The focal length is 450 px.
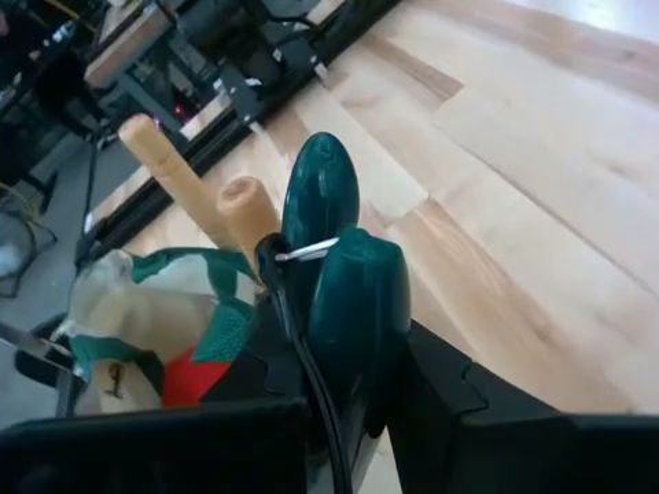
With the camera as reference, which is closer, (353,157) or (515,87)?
(515,87)

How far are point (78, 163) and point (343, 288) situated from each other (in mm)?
4658

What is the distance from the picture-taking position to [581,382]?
8.60 inches

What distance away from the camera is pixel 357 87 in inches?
19.37

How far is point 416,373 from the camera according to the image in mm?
72

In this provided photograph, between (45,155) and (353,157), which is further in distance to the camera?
(45,155)

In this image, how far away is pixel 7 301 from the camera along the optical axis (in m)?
3.247

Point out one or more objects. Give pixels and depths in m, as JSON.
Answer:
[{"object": "green-handled pruning shears", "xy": [346, 275], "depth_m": 0.072}]

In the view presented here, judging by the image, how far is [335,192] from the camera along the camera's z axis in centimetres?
9.7

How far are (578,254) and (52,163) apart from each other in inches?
189.36

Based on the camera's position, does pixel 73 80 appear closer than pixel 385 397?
No

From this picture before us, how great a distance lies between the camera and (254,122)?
0.558 metres

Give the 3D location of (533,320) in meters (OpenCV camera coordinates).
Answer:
(0.113, 0.041, 0.248)

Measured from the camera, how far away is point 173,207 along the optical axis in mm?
586

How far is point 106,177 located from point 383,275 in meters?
3.856

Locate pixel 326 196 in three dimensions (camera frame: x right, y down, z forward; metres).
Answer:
(-0.001, -0.011, 0.097)

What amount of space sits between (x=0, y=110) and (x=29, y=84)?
1.066 ft

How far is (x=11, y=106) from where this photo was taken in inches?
138.37
